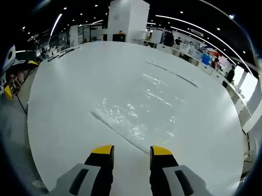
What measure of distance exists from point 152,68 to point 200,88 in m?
0.26

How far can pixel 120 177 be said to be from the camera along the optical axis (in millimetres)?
93

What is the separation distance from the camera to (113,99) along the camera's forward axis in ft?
0.66

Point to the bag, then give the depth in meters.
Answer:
[135, 112], 0.181 meters

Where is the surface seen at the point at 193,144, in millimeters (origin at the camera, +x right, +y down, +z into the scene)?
(131, 84, 133)

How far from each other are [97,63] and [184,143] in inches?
17.41

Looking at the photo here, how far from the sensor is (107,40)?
7.872ft

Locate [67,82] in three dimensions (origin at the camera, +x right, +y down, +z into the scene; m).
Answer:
(-0.229, -0.081, 0.239)

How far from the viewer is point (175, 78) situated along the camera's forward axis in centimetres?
32.5

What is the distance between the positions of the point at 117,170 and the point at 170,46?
99.57 inches

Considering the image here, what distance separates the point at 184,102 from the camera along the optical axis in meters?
0.22

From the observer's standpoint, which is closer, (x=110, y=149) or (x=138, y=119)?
(x=110, y=149)

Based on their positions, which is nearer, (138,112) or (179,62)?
(138,112)

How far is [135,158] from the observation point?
0.12 metres

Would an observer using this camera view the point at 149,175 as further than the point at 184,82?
No

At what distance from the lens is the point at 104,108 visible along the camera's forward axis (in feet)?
0.59

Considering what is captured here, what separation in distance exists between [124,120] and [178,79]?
0.31m

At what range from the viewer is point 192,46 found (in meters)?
3.27
